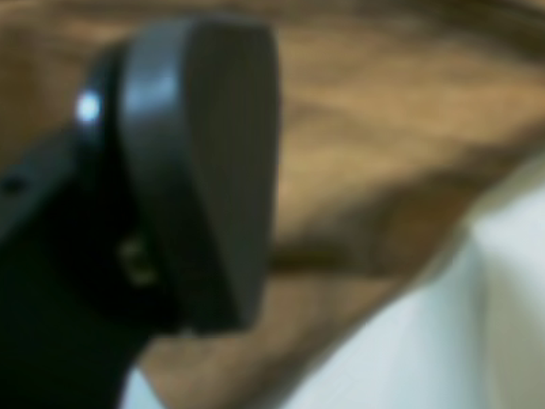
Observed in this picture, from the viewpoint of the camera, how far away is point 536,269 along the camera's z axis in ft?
0.539

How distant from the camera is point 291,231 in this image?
160 mm

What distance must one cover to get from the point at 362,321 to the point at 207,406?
1.44 inches

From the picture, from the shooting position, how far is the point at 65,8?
163mm

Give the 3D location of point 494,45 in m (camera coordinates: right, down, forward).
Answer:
(0.046, -0.033, 0.150)

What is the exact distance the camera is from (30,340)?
0.077 m

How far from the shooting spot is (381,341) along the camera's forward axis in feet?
0.557

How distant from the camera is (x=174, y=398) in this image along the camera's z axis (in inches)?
6.68

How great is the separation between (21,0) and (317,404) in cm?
10.5

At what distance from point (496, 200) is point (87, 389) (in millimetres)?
107

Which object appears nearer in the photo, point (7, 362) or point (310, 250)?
point (7, 362)

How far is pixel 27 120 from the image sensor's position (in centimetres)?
17.1

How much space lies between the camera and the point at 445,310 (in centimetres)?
16.7

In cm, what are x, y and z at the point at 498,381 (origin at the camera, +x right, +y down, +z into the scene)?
(5.2, 4.1, 16.8)

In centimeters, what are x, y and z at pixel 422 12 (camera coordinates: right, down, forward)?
(3.1, -4.0, 15.0)

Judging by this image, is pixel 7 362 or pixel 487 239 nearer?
pixel 7 362

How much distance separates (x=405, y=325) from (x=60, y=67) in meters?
0.092

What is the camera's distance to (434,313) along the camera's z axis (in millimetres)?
168

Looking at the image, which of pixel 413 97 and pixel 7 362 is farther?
pixel 413 97
